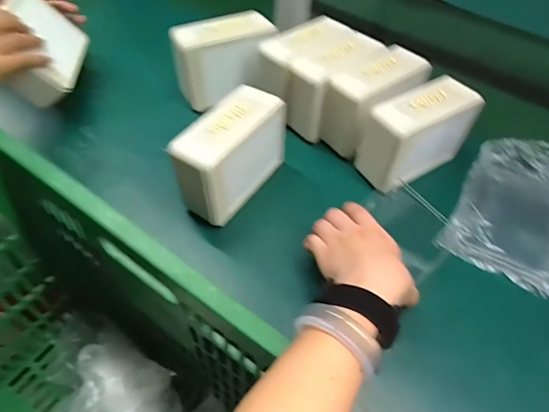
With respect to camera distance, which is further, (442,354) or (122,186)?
(122,186)

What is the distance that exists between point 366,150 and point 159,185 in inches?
10.48

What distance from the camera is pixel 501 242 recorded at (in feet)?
1.430

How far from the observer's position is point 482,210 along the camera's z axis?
463mm

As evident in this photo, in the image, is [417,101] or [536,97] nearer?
[417,101]

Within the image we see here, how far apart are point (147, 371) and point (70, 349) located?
14.7 centimetres

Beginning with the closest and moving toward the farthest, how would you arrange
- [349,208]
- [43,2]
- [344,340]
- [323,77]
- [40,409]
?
[344,340] → [349,208] → [323,77] → [43,2] → [40,409]

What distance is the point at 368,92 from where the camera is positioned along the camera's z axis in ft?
1.469

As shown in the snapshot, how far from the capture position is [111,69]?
2.023 ft

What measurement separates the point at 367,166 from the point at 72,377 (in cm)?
55.7

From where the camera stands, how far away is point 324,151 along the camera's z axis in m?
0.526

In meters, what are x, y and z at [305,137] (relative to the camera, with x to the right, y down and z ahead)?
(0.044, -0.097, 0.536)

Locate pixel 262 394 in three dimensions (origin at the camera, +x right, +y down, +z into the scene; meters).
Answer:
(-0.008, 0.123, 0.244)

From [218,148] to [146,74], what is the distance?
30.9 cm

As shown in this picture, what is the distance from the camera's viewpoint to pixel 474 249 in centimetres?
43.3

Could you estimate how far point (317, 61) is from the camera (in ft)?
1.586

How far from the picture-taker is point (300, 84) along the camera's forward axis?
48.0 centimetres

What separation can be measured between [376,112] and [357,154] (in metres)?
0.071

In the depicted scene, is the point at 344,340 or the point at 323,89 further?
the point at 323,89

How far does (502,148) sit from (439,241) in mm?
180

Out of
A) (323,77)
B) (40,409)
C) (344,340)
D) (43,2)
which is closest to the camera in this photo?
(344,340)

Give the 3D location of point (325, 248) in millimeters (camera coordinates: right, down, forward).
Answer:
(50, 41, 366)

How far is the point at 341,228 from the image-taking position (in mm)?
378
